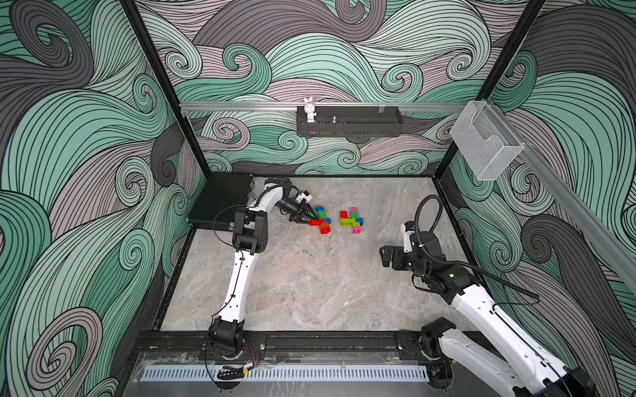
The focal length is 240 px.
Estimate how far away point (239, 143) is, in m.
1.13
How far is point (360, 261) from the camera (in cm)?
94.0
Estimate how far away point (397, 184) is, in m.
1.21
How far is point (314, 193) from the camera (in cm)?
116.6
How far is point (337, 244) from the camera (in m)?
0.99
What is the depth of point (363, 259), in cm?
94.6
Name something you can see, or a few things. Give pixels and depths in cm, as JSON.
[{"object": "black case", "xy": [224, 195], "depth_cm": 109.2}]
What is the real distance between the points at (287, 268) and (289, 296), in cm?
10.5
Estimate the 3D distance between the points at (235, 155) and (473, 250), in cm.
114.8
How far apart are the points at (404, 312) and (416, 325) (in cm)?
4.9
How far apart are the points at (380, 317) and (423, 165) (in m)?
0.79
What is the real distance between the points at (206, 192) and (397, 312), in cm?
92.2
